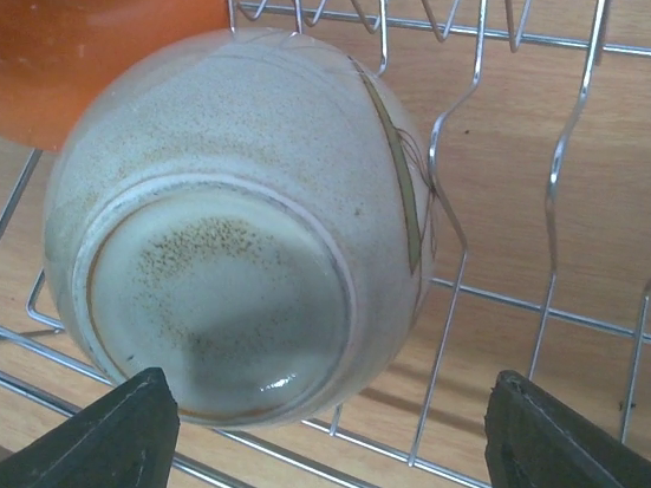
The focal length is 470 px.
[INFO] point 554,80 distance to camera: 21.0 centimeters.
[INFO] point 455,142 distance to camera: 21.3 centimeters.
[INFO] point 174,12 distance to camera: 13.9 centimeters.
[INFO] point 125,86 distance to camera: 10.9 centimeters.
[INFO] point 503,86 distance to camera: 21.5 centimeters.
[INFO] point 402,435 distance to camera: 18.6 centimeters.
